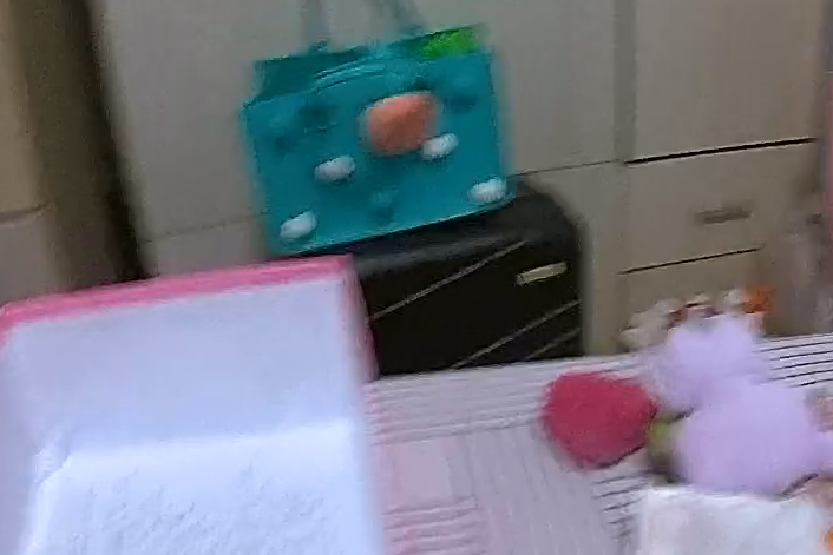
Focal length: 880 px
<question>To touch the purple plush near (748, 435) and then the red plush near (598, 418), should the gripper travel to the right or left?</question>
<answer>Left.</answer>
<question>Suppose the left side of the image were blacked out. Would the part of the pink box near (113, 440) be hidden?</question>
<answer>Yes.</answer>
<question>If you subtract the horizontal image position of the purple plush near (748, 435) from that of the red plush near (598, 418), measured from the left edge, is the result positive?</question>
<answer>No.</answer>
